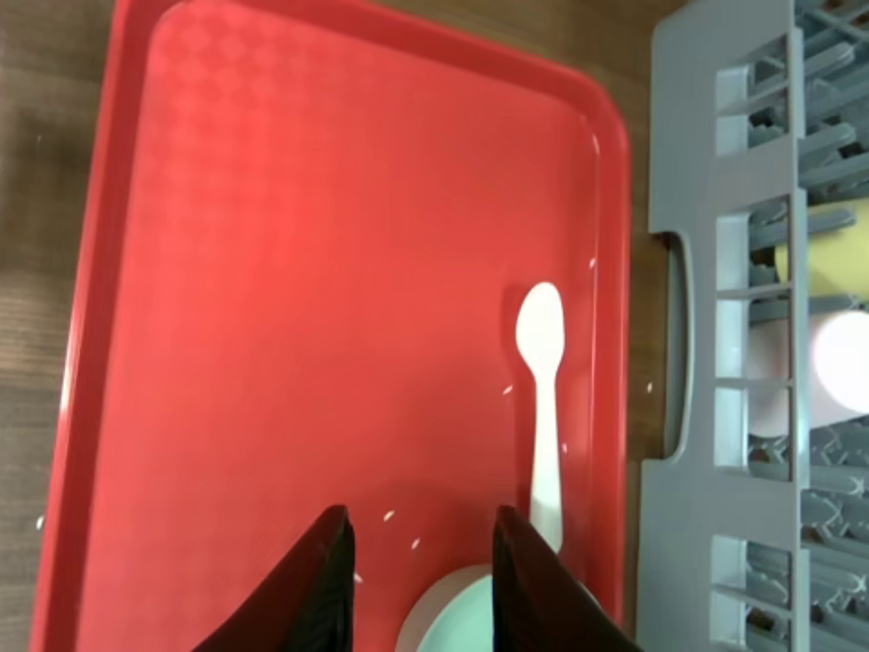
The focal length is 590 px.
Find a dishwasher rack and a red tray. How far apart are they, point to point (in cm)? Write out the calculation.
Dishwasher rack: at (835, 536), depth ≈ 41.4 cm
Red tray: at (361, 171), depth ≈ 32.2 cm
Difference in the image plane ≈ 40.3 cm
Depth difference = 41.4 − 32.2 = 9.2 cm
Total distance = √(difference in the image plane² + depth difference²) = √(40.3² + 9.2²) = 41.3 cm
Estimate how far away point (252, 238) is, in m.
0.296
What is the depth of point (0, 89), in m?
0.261
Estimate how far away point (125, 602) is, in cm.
26.0
